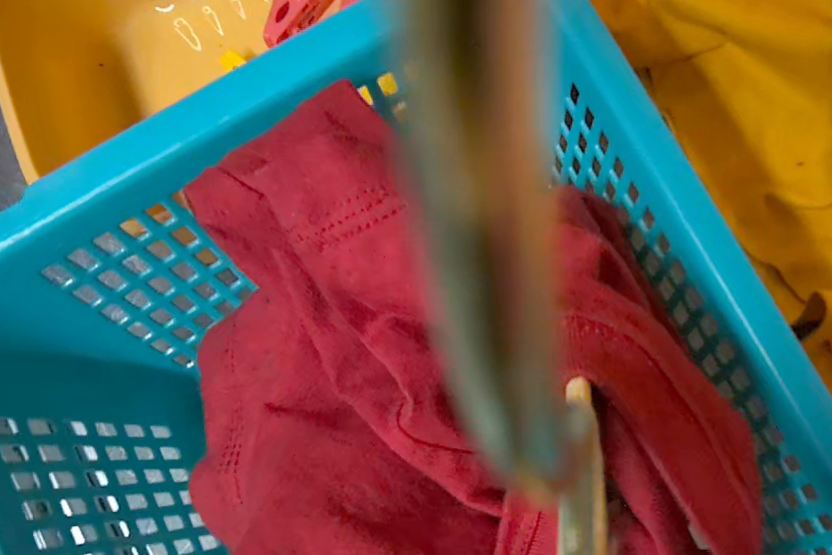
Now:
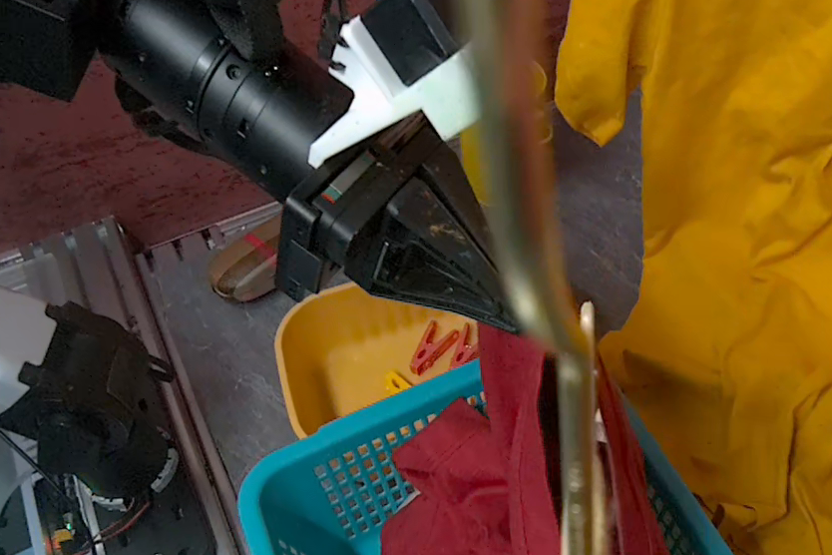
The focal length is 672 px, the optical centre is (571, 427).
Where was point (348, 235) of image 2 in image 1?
out of view
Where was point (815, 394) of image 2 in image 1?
out of view
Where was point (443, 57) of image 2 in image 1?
out of view
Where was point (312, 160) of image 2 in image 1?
out of view
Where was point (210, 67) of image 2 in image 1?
out of view
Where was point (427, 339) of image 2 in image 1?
out of view
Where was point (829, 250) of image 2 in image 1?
out of view
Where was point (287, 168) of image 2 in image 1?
out of view
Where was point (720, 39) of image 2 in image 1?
out of view
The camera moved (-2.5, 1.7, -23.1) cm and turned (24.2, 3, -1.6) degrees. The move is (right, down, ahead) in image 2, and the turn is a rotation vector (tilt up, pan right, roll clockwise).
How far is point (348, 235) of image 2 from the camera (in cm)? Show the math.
Same point in image 1: out of view, so can't triangulate
Estimated depth ≈ 26.7 cm
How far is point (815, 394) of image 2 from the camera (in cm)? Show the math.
Same point in image 1: out of view, so can't triangulate
Estimated depth ≈ 54.6 cm
